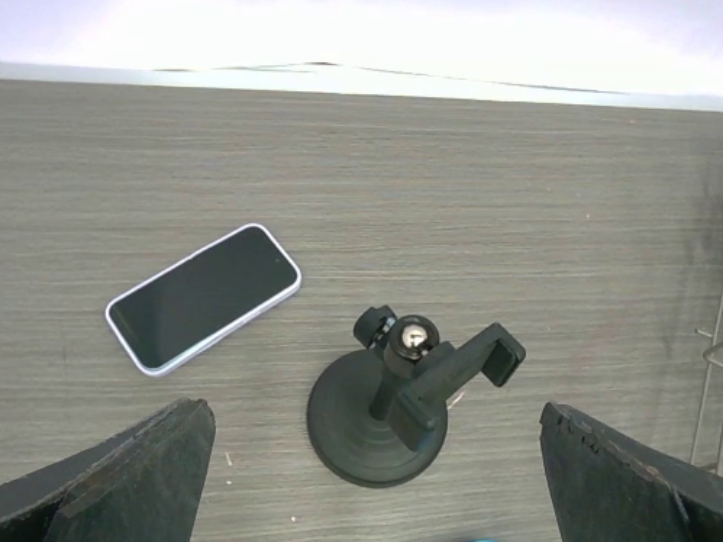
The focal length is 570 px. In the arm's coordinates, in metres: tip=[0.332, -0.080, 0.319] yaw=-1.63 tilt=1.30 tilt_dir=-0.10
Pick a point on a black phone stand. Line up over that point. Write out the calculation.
Black phone stand: pixel (375, 412)
Going straight down, the gripper lands at: (328, 532)
Error right in the picture: about 0.032 m
Error up in the picture: about 0.083 m
Picture right, in the arm's axes = (cos(yaw), sin(yaw)) = (cos(-1.63), sin(-1.63)) = (-0.059, -0.998)
Picture up, in the arm's axes = (-sin(yaw), cos(yaw)) = (0.998, -0.059)
Move = error right * picture right + error up * picture up = 0.032 * (-0.059, -0.998) + 0.083 * (0.998, -0.059) = (0.081, -0.037) m
Target = tip + move = (0.332, -0.080) + (0.081, -0.037) = (0.413, -0.117) m
Distance to move = sqrt(0.081^2 + (-0.037)^2) = 0.089 m
Lined up before the move (within 0.02 m)? 0.089 >= 0.02, so no
